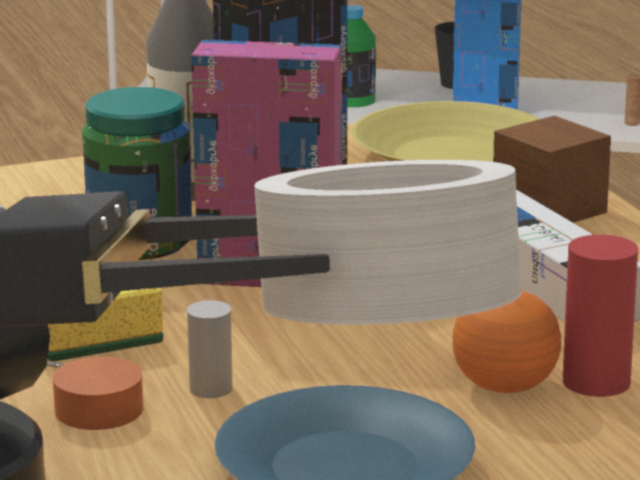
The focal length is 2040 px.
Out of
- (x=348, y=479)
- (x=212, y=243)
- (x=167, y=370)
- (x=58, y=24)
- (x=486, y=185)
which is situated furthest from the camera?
(x=58, y=24)

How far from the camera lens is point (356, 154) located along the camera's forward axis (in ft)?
5.257

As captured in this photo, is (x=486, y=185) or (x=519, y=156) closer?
(x=486, y=185)

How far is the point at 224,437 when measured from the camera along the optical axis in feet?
3.656

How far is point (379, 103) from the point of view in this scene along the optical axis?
119.11 inches

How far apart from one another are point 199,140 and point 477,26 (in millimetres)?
1637

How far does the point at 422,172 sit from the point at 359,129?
773mm

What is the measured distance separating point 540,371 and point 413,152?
17.36 inches

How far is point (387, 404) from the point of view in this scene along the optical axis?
1.158 m

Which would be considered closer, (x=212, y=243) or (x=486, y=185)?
(x=486, y=185)

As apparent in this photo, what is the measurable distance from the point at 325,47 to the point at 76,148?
2.323 metres

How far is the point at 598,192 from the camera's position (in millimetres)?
1468

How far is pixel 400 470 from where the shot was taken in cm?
110.5

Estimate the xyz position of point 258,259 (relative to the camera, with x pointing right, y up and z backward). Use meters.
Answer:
(-0.022, -0.007, -0.738)

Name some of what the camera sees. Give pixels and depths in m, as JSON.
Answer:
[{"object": "block", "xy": [558, 165], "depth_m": 1.434}, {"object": "jar", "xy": [140, 153], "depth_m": 1.365}]

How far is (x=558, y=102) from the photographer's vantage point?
302.6 cm

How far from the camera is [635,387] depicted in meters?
1.210

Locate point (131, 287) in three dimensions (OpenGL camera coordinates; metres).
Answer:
(-0.068, -0.017, -0.736)
